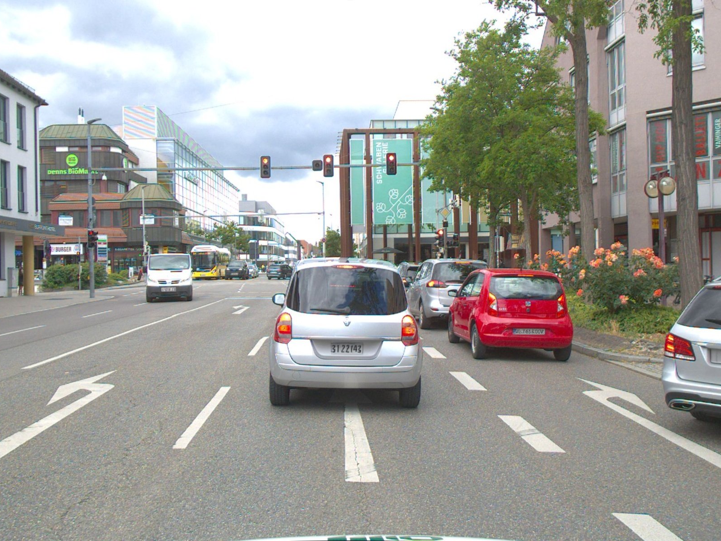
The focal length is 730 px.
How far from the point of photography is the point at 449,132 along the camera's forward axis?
2862 centimetres

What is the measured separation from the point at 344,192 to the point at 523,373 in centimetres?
5574

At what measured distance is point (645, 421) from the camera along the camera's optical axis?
738cm

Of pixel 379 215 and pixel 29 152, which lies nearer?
pixel 29 152

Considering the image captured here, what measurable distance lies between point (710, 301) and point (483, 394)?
117 inches

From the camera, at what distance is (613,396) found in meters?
8.80

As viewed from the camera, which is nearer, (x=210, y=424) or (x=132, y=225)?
(x=210, y=424)

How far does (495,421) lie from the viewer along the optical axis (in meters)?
7.22

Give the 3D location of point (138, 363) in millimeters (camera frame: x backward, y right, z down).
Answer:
(-10798, -3316, 1320)

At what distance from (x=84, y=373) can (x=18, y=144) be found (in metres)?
32.6

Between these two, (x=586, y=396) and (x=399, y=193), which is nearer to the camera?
(x=586, y=396)

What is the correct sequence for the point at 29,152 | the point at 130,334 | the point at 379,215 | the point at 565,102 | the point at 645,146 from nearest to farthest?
1. the point at 130,334
2. the point at 565,102
3. the point at 645,146
4. the point at 29,152
5. the point at 379,215

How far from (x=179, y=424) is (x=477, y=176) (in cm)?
1867

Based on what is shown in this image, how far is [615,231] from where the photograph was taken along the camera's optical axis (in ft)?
127

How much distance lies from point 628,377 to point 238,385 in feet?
18.0

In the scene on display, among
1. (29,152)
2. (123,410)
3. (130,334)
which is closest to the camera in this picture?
(123,410)

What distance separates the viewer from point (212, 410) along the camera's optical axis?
7505 millimetres

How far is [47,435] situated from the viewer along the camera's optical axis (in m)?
6.37

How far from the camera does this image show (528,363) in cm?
1153

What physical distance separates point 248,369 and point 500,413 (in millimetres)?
4098

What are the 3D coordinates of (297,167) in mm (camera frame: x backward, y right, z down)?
(-35500, -3087, -4804)

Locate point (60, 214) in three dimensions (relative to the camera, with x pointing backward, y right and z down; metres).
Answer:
(-73.02, -30.36, -5.40)

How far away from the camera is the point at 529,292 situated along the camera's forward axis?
12.5 meters
